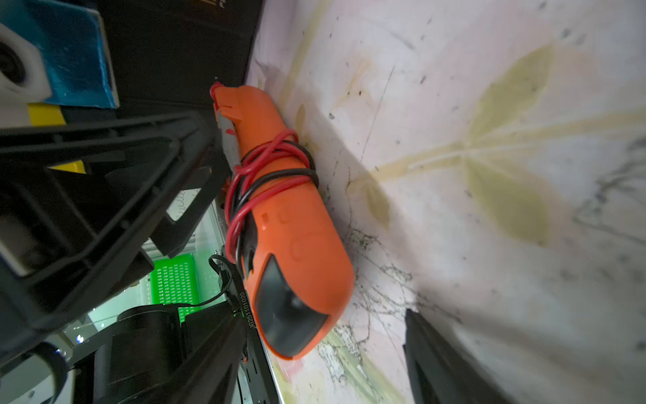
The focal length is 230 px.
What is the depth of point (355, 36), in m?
0.107
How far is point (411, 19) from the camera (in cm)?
8.5
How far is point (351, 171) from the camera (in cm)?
11.8
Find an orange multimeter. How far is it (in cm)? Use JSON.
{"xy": [286, 250], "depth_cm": 9.6}
